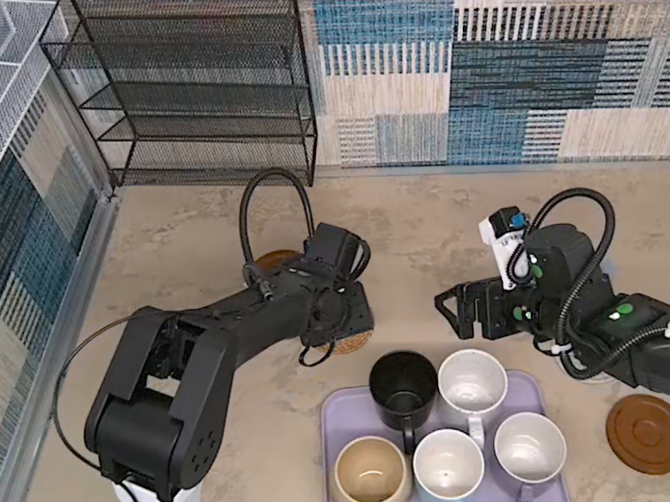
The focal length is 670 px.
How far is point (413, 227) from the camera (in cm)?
114.5
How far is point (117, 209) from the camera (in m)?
1.204
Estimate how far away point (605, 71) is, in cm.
112.1
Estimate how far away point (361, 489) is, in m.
0.856
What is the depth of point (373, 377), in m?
0.854
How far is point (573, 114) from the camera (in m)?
1.189
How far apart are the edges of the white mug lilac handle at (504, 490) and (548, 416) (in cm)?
10.6
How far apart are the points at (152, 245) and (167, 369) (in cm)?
60.7
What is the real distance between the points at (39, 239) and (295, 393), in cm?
47.6
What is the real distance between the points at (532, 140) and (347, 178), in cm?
34.5
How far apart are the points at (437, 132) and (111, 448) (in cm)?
82.9
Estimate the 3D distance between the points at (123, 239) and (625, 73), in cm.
88.9
